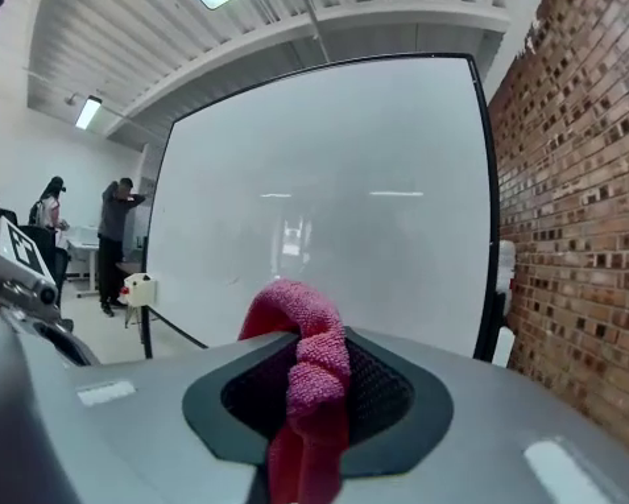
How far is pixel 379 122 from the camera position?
36.8cm

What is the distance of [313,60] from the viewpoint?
1.286 m

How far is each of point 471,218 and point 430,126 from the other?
0.680 ft

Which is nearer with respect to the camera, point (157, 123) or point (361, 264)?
point (361, 264)

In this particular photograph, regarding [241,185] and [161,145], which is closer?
[241,185]

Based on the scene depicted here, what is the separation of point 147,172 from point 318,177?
13.915ft

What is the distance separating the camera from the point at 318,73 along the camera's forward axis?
1.452ft

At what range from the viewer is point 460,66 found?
0.937 ft

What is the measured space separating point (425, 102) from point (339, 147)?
0.729 feet

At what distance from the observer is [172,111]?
6.575 feet

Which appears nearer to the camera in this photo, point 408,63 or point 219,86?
point 408,63

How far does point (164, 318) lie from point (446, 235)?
937mm

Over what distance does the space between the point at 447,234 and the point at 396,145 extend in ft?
0.671

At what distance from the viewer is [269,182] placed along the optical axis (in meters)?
0.469

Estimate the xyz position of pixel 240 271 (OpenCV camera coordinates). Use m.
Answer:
(-0.188, 0.051, 0.498)

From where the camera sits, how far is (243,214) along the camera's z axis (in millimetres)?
496

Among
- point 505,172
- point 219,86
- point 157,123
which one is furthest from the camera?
point 157,123

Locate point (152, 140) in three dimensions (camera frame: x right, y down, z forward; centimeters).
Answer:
(-297.0, -190.4, 270.7)

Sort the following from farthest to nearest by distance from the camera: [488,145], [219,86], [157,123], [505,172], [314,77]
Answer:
[157,123]
[219,86]
[505,172]
[314,77]
[488,145]

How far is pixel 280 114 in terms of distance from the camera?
1.572 ft

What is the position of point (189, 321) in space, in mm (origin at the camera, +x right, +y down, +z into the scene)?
(-416, 238, 603)

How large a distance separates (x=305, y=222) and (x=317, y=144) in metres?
0.188

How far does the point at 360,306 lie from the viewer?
0.389 m
